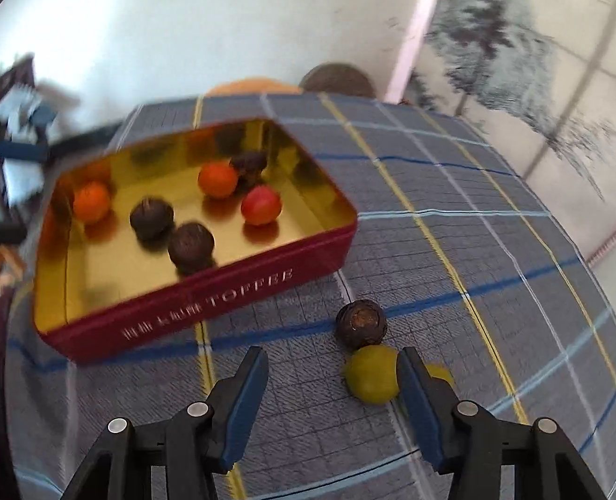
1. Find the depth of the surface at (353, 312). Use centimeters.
18
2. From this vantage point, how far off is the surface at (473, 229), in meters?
0.30
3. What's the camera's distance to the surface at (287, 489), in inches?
5
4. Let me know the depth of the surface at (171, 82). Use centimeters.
129
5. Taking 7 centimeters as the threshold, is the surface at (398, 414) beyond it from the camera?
yep
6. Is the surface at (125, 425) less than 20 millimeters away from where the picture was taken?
nope
